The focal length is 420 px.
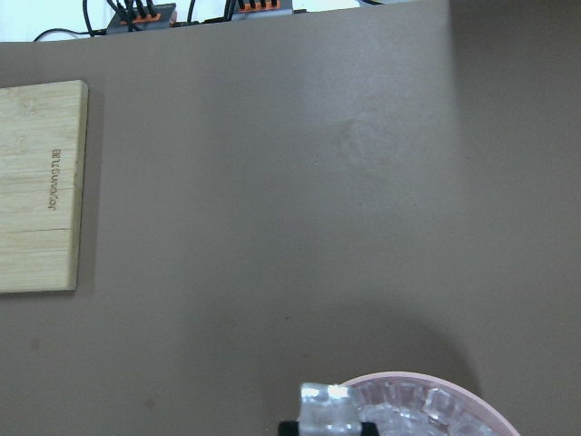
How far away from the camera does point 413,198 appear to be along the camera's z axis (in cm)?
43.0

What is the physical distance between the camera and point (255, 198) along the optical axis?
449mm

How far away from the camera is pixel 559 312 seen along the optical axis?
15.49 inches

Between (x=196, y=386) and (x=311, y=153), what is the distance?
267 millimetres

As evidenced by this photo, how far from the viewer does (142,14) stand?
593mm

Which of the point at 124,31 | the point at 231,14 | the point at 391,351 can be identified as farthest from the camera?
the point at 124,31

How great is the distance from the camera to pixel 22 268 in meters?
0.447

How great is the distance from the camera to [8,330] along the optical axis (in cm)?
45.1

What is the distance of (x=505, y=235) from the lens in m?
0.413

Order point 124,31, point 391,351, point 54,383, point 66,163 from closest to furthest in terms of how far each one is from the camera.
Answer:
1. point 391,351
2. point 54,383
3. point 66,163
4. point 124,31

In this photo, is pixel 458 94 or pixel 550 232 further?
pixel 458 94

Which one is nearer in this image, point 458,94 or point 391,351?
point 391,351

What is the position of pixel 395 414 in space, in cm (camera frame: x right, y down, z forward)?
(8.3, 15.8, 33.6)

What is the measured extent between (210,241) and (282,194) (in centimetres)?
9.1

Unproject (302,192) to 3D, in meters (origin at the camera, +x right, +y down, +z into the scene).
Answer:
(0.012, -0.026, 0.445)

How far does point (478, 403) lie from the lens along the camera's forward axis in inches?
11.81

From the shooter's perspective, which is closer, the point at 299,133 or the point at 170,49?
the point at 299,133

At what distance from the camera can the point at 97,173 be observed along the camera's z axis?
1.562ft

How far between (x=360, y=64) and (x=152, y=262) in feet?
1.031

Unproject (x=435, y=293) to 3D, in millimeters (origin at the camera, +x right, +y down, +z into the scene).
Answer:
(140, 75, 410)

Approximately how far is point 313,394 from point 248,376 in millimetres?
275

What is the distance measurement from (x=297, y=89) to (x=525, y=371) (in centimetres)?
36.3

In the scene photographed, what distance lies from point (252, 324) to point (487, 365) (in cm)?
22.6
